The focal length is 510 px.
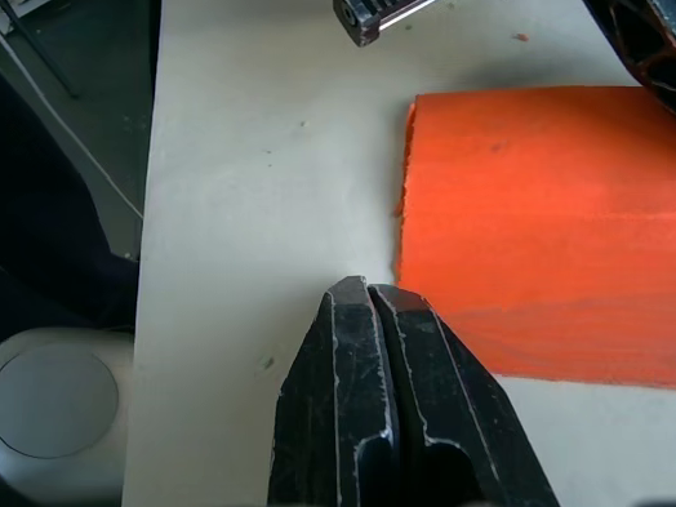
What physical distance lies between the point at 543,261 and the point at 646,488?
41 millimetres

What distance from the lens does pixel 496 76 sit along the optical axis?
127mm

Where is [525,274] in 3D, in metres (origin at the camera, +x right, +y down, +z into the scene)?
(0.036, 0.004, 0.098)

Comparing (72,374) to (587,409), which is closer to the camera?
(587,409)

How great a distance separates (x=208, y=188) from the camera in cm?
12.5

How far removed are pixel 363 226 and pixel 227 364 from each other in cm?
4.1

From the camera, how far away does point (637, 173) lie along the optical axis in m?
0.102

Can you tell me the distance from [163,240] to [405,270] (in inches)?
2.28

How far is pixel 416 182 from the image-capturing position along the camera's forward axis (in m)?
0.112

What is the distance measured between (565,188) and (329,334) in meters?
0.063

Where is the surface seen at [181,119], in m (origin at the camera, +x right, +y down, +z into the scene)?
(-0.043, -0.037, 0.137)

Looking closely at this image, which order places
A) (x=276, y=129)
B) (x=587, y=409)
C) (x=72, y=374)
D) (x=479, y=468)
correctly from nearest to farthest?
(x=479, y=468), (x=587, y=409), (x=276, y=129), (x=72, y=374)

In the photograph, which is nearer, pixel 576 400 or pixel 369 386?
pixel 369 386

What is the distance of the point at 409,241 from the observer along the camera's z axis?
10.6 cm

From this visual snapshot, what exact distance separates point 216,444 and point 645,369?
0.078 m

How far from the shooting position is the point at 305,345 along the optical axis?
0.074 m

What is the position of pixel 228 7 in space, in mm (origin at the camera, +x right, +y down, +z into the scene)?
(-35, -78, 157)

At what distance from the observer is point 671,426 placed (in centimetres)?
8.6

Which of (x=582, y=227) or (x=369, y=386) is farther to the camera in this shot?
(x=582, y=227)

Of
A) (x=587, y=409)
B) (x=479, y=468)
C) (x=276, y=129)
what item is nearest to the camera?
(x=479, y=468)

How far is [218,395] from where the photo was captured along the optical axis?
0.099 m

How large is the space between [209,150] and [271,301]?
0.154 ft

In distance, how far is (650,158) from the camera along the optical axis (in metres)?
0.103
